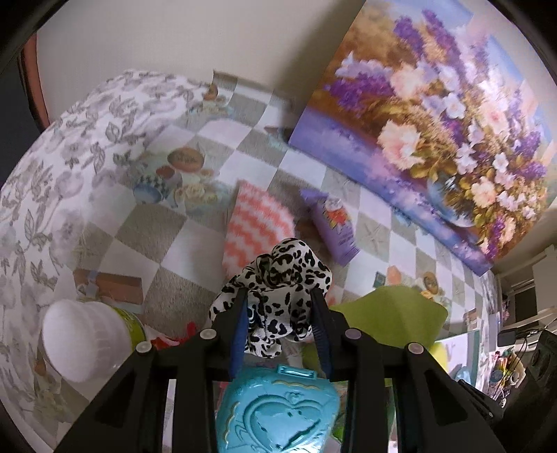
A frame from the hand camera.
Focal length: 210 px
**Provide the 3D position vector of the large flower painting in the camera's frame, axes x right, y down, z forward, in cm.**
[20.2, -18.5, 20.8]

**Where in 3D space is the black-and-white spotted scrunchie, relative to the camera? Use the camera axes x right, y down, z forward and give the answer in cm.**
[0.1, 2.3, 11.9]

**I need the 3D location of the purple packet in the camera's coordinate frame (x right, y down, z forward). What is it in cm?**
[5.9, -2.6, 23.4]

